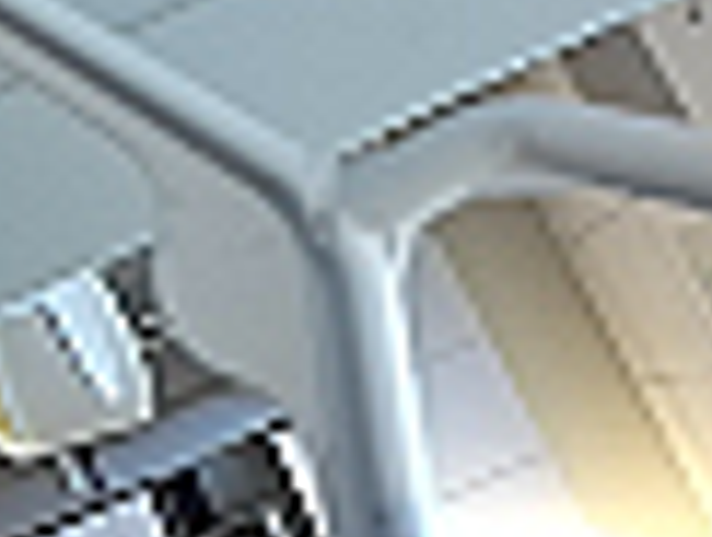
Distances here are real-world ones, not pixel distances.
What's the spatial distance between the spot at x=531, y=29 and the spot at x=110, y=227? A rough figure will do. Answer: approx. 0.21 metres
Report the point-to-point distance between the spot at x=484, y=52 and the spot at x=5, y=274. A rough figure will do. Answer: approx. 0.24 metres
Less than 0.82 metres between the lens and the spot at x=297, y=87? (Y/N) Answer: Y
